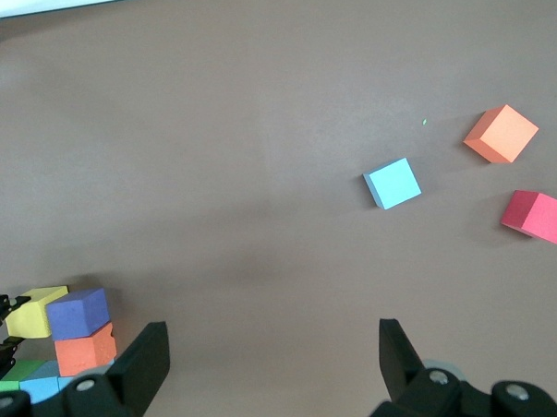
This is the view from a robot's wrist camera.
[request] gripper to the light blue foam cube near (393, 184) move?? left right up down fwd back
[reply] 0.152 m right, 0.037 m up, 0.360 m forward
